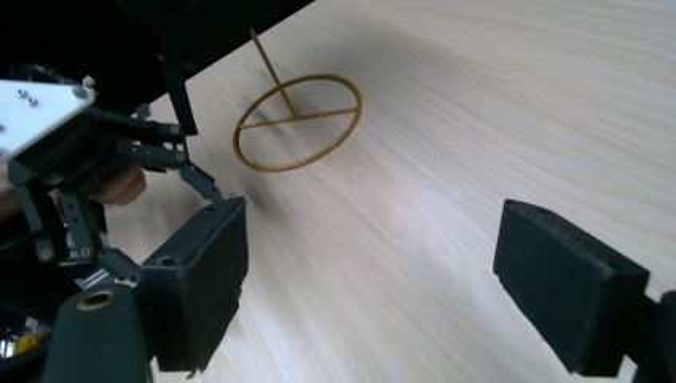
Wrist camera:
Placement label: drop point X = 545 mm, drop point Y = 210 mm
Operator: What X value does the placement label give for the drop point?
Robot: The label gives an X value of 545 mm.
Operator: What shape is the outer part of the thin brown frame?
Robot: A round ring
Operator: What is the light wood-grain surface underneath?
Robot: A thin brown ring-shaped frame
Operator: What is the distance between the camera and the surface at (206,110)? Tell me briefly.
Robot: I'd say 48.7 cm.
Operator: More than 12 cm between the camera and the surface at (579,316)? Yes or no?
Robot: No
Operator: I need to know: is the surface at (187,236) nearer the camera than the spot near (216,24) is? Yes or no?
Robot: Yes
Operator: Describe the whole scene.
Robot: A light wood-grain surface fills most of the view, with a thin brown ring crossed by bars near the top. Two dark gripper jaws reach in from the lower left and lower right. On the left there is another black jointed mechanism with a pale plate, and part of a hand is visible behind it.
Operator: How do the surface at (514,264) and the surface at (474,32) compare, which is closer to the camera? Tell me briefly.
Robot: the surface at (514,264)
